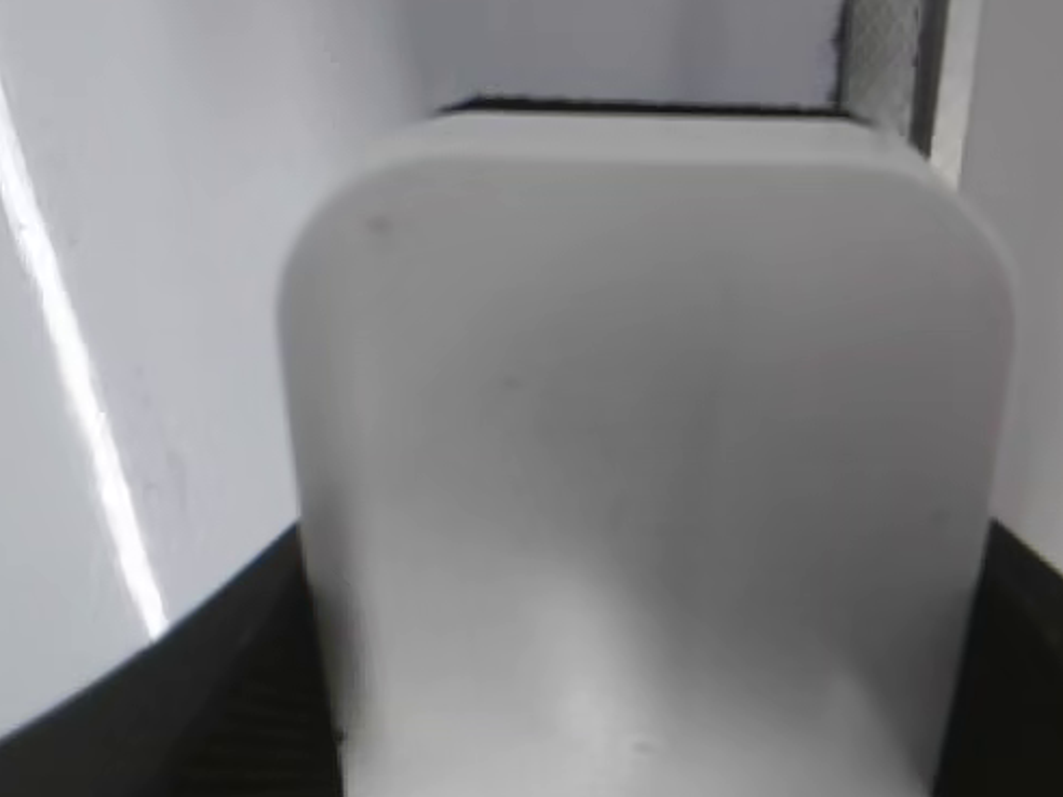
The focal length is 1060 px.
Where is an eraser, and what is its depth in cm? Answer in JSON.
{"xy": [642, 443], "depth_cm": 8.9}
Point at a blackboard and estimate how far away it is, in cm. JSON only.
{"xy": [167, 141], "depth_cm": 16.7}
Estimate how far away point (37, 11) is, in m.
0.16
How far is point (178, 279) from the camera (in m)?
0.18
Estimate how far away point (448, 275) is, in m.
0.08
